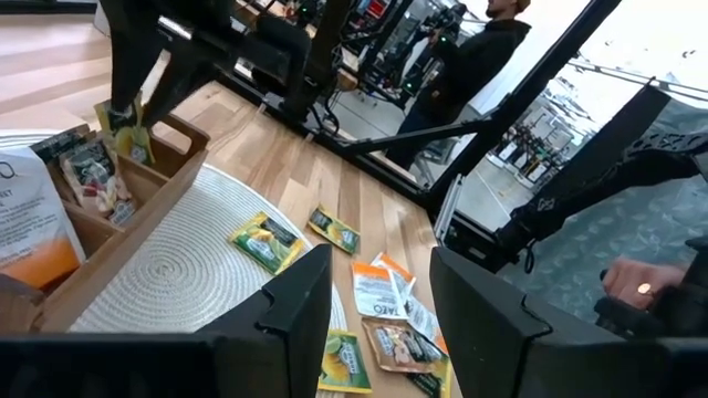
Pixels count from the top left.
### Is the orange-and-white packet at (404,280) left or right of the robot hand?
right

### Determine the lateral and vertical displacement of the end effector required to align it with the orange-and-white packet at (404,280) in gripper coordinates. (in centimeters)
right by 5.6 / down by 22.2

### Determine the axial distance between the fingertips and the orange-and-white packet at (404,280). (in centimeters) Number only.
34.3

